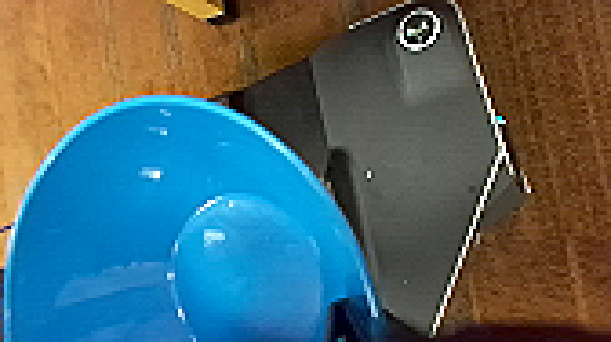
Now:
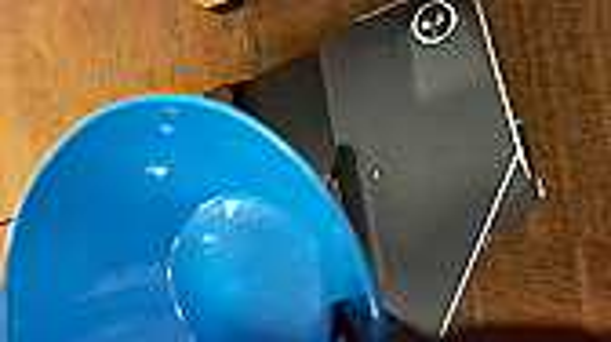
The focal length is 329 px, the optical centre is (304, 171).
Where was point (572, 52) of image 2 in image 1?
[556, 56]
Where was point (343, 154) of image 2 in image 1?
[336, 157]
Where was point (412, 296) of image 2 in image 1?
[406, 293]
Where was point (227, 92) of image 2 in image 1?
[223, 100]
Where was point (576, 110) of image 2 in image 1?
[562, 111]
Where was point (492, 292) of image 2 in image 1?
[489, 292]
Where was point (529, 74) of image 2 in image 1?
[515, 77]
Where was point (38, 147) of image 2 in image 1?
[40, 159]
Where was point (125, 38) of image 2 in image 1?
[125, 51]
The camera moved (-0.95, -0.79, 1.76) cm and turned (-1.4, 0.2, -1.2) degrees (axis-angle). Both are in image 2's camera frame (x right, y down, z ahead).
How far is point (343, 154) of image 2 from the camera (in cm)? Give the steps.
Same point in image 1: (336, 157)
Lens distortion: small
With the camera's turn undone = (336, 157) rotated by (1.4, -0.2, 1.2) degrees = (335, 150)
Disparity in x = 335 − 343 = -8 px, too small to triangulate
Estimated depth ≈ 48.9 cm
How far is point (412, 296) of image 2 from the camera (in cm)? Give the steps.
Same point in image 1: (406, 293)
Lens distortion: small
With the camera's turn undone = (406, 293) rotated by (1.4, -0.2, 1.2) degrees = (401, 286)
Disparity in x = 401 − 412 = -11 px
Pixels from centre = 401 − 304 = 97 px
Depth = (focal length × move right − pixels from centre × move ahead) / disparity = (329 × (-0.95) − 97 × 1.76) / (-11) = (-312.55 − 170.72) / (-11) = -483.27 / (-11) = 43.9 cm
